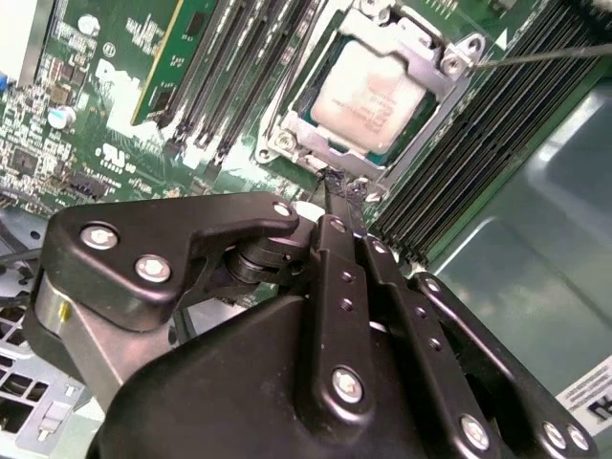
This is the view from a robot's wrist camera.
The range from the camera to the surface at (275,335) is 7.6 cm.
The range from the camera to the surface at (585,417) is 12.4 cm.
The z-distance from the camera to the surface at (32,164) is 19.2 cm.
